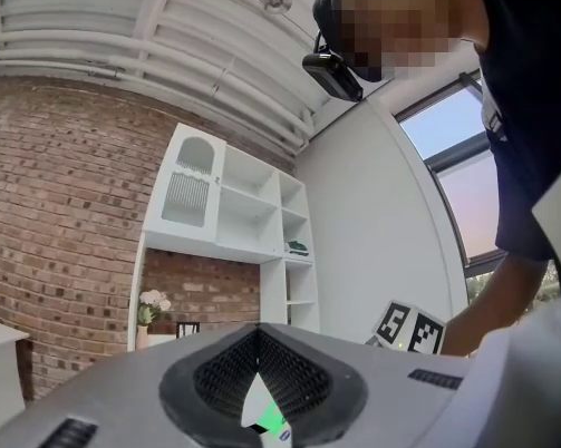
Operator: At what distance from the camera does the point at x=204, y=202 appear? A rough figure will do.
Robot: About 29 inches from the camera.
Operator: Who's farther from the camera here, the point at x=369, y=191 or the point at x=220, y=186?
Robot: That's the point at x=369, y=191.
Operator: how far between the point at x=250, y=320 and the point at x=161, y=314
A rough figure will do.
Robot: Somewhere around 22 inches.
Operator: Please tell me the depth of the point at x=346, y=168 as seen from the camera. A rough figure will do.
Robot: Looks like 60 inches.
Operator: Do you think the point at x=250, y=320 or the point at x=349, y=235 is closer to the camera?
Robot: The point at x=250, y=320 is in front.
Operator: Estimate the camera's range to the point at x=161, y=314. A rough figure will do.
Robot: That's 26 inches.
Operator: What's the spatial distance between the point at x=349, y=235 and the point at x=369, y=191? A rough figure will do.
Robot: Straight line: 16 inches.
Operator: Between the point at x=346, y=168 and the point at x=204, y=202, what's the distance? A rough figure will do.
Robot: Just about 52 inches.
